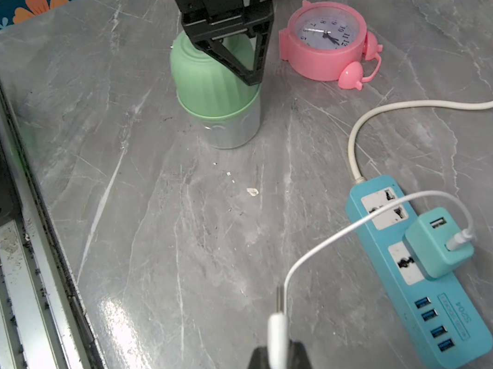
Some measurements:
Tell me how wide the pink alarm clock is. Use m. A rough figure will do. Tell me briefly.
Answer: Around 0.14 m, I'd say.
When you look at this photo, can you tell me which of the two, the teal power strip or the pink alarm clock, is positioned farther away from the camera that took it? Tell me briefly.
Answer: It would be the pink alarm clock.
